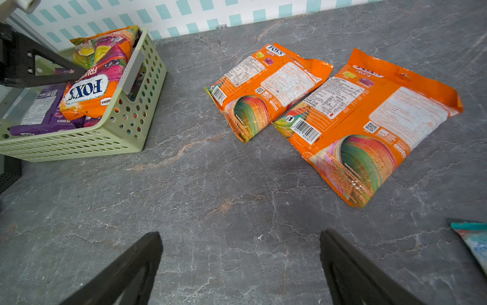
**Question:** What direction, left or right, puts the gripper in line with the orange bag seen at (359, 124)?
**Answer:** Right.

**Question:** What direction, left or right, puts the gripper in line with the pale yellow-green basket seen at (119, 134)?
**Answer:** Left.

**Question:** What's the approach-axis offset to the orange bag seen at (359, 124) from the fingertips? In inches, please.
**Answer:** Roughly 5.3 in.

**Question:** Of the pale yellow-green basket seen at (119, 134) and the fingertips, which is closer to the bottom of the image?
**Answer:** The fingertips.

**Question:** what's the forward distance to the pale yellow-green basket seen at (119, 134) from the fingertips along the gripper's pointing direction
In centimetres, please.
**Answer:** Roughly 16.7 cm.

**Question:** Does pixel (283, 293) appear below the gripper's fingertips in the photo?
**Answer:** Yes.

